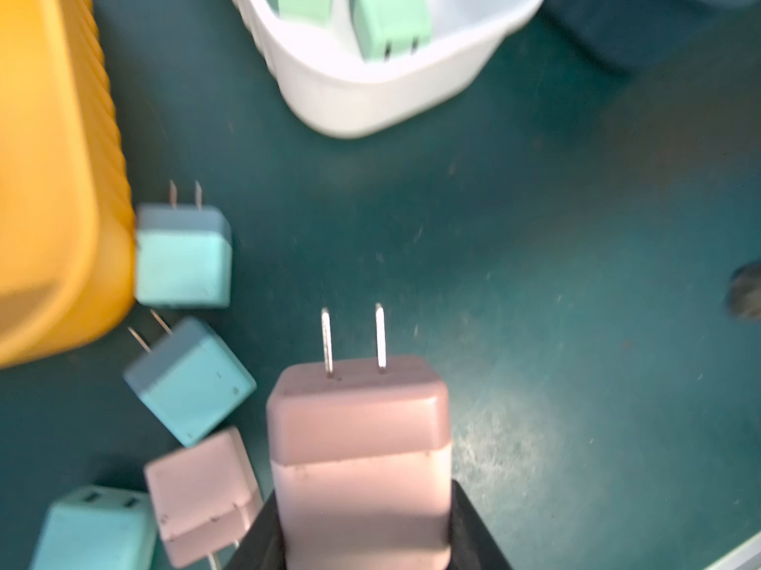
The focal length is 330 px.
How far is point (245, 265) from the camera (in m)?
0.191
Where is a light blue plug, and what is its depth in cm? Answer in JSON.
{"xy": [181, 265], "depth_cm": 16.1}
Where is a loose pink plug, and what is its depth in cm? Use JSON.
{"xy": [199, 496], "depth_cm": 15.3}
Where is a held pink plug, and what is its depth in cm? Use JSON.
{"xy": [359, 440], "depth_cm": 7.0}
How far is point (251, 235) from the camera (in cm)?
19.3
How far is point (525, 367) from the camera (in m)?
0.208
